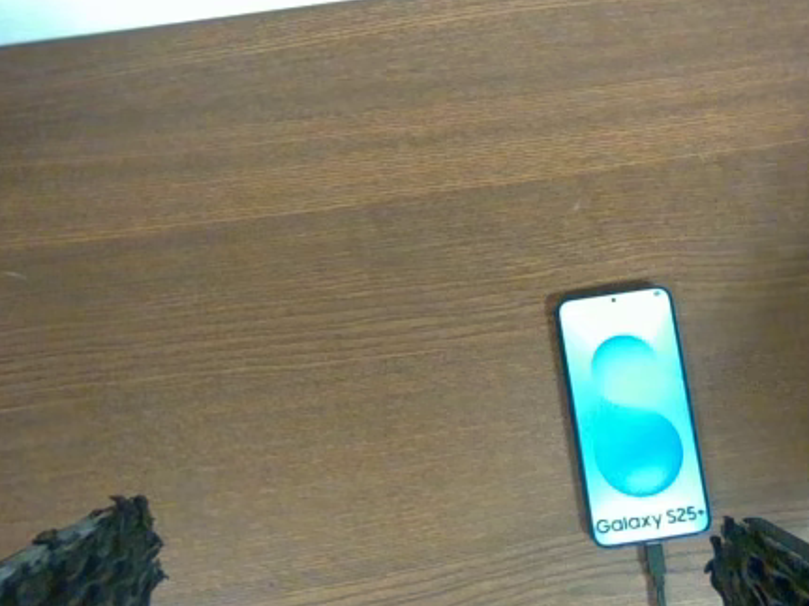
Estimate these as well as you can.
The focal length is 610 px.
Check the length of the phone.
I'd guess 0.16 m.
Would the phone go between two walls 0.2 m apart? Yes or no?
yes
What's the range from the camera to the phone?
The phone sits about 0.39 m away.
